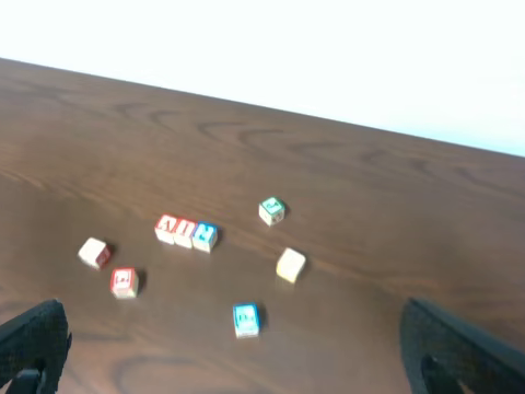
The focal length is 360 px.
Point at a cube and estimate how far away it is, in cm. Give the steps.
Location: (125, 278)
Endpoints: (124, 268), (124, 298)
Apparent span = 298 - 268 = 30 px
True span: about 4.2 cm
Distance from the camera = focal length * true span / apparent span = 360 * 4.2 / 30 = 50.4 cm
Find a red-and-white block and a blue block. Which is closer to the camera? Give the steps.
Red-and-white block: pixel (95, 251), depth: about 53.0 cm
Blue block: pixel (246, 316), depth: about 46.0 cm
Comparison: 46.0 < 53.0
Closer to the camera: blue block
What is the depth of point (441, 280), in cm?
51.1
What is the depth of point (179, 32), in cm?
75.4
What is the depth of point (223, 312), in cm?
49.5
